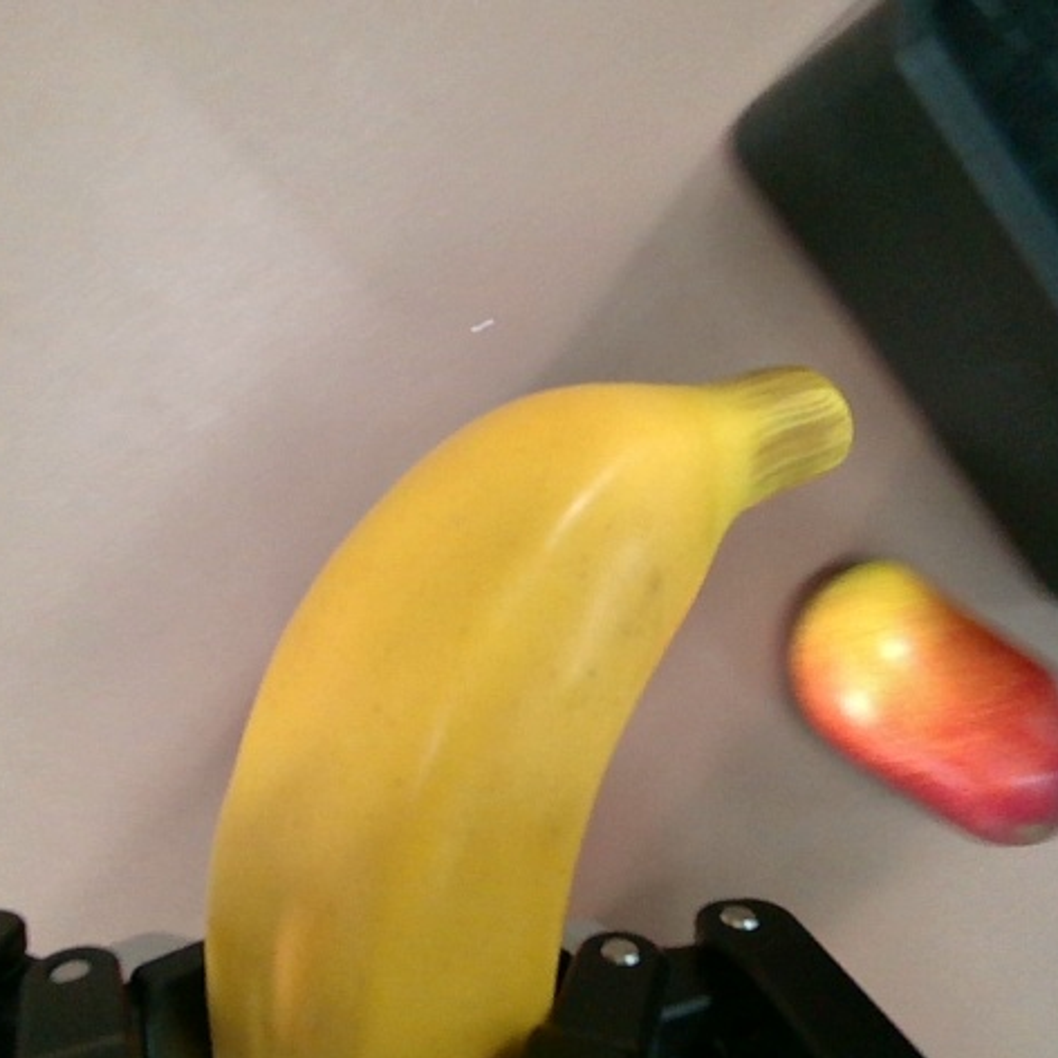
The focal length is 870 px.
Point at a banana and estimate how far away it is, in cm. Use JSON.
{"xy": [460, 743], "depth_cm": 9.3}
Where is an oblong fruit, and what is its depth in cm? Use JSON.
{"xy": [935, 702], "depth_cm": 26.8}
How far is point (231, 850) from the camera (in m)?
0.10
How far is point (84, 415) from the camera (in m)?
0.26
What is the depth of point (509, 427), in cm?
11.6
